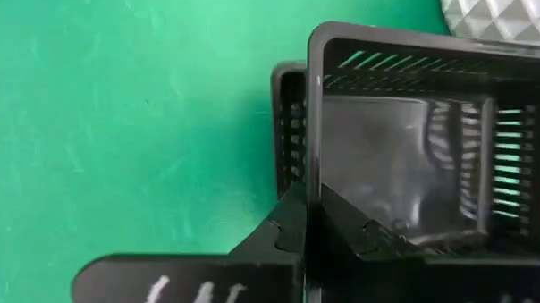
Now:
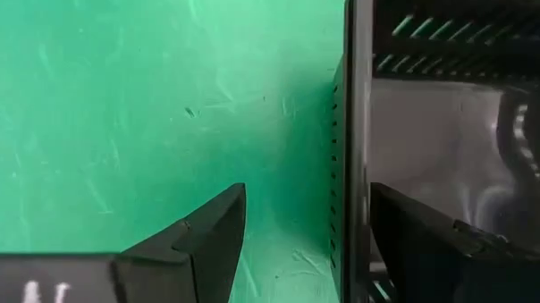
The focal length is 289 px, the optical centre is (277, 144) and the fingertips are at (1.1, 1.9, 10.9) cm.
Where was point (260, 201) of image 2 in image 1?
[212, 167]
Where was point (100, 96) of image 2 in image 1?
[78, 86]
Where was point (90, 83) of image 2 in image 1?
[71, 75]
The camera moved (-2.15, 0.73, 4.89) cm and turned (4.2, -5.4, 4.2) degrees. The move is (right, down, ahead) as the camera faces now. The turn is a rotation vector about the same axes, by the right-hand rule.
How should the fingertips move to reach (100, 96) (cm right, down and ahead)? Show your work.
Match in image 1: (78, 86)
Lens distortion: small
Corrected for the turn = (78, 86) rotated by (-4.2, 5.4, -4.2) degrees = (115, 123)
Parallax in y = 123 - 96 = 27 px
Pixels from centre = 123 - 144 = -21 px
Depth = (focal length × move down - pixels from centre × move ahead) / parallax = (289 × 0.73 - (-21) × 4.89) / 27 = (210.97 - (-102.69)) / 27 = 313.66 / 27 = 11.6 cm
Right of the camera = (x - centre x) × depth / focal length = (100 - 277) × 11.6 / 289 = -7.1 cm
Down from the camera = (y - centre y) × depth / focal length = (96 - 144) × 11.6 / 289 = -1.9 cm
Offset = (right, down, depth) - fingertips = (-7.1, -1.9, 11.6) - (1.1, 1.9, 10.9) = (-8.2, -3.8, 0.7) cm
Would the fingertips close on that exact spot? no
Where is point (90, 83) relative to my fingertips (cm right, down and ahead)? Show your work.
Match in image 1: (71, 75)
Lens distortion: small
Corrected for the turn = (71, 75) rotated by (-4.2, 5.4, -4.2) degrees = (108, 114)
Parallax in y = 114 - 83 = 31 px
Pixels from centre = 114 - 144 = -30 px
Depth = (focal length × move down - pixels from centre × move ahead) / parallax = (289 × 0.73 - (-30) × 4.89) / 31 = (210.97 - (-146.7)) / 31 = 357.67 / 31 = 11.5 cm
Right of the camera = (x - centre x) × depth / focal length = (90 - 277) × 11.5 / 289 = -7.4 cm
Down from the camera = (y - centre y) × depth / focal length = (83 - 144) × 11.5 / 289 = -2.4 cm
Offset = (right, down, depth) - fingertips = (-7.4, -2.4, 11.5) - (1.1, 1.9, 10.9) = (-8.5, -4.3, 0.6) cm
Would the fingertips close on that exact spot? no
